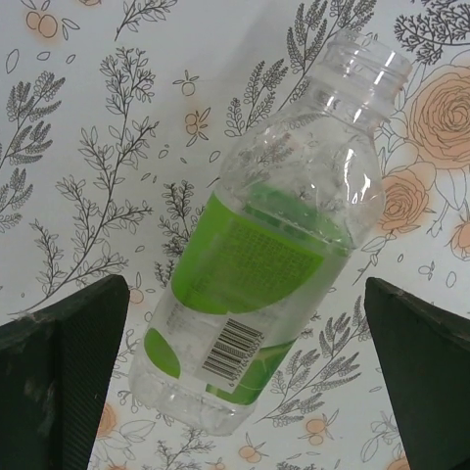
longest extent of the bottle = 17.3 cm
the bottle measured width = 5.1 cm
